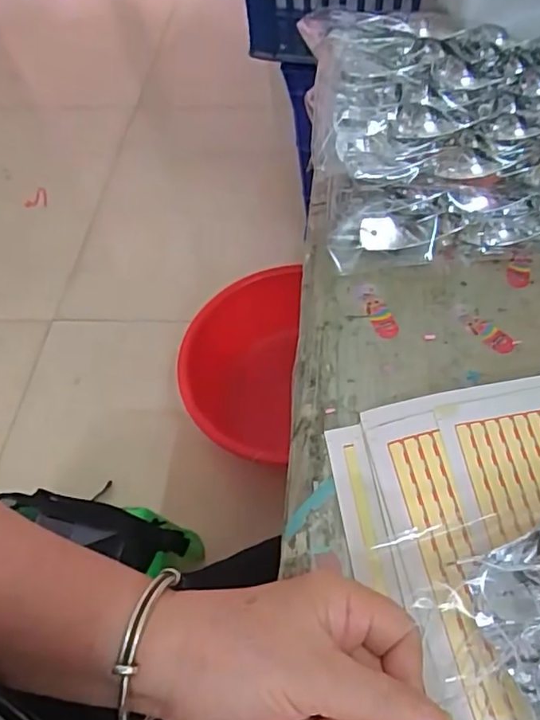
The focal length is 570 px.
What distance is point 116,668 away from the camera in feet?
0.731

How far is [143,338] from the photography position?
129.4cm

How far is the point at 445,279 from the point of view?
40.4 centimetres

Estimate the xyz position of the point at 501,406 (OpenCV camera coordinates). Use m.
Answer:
(0.139, 0.028, 0.326)

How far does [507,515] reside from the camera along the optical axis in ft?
0.958

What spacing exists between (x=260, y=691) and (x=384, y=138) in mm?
333

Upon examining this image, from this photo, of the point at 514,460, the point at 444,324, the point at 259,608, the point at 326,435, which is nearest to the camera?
the point at 259,608

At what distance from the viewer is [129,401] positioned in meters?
1.151

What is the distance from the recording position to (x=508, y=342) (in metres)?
0.367

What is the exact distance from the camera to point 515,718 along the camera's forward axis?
23.7 cm

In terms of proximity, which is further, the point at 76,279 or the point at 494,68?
the point at 76,279

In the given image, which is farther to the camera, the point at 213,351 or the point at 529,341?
the point at 213,351

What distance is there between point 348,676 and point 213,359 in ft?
3.165

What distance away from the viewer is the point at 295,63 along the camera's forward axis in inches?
41.11

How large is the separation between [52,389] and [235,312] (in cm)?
40.2

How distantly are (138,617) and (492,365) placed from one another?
255 mm

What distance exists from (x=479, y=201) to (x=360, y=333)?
0.129 m

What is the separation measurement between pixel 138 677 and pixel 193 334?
0.943 metres

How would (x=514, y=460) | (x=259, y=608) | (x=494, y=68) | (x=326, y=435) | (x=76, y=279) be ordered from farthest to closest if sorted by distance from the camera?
(x=76, y=279) → (x=494, y=68) → (x=326, y=435) → (x=514, y=460) → (x=259, y=608)

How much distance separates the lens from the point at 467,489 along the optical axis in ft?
0.998

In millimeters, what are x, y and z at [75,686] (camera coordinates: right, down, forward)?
(-77, 132, 238)

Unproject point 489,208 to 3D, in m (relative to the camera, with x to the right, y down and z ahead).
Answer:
(0.158, -0.109, 0.394)
